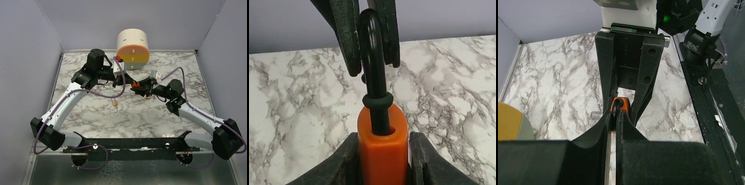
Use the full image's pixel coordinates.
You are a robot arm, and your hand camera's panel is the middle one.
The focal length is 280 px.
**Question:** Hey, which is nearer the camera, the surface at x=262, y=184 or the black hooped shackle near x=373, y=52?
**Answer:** The black hooped shackle near x=373, y=52 is closer to the camera.

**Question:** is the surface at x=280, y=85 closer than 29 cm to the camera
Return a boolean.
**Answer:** false

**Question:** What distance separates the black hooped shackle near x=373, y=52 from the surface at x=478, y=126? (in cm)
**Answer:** roughly 49 cm

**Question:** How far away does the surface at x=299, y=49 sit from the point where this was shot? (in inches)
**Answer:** It's roughly 30 in from the lens.

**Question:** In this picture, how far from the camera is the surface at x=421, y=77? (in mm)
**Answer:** Approximately 642 mm.

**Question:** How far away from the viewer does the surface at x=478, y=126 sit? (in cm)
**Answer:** Depth: 53 cm.

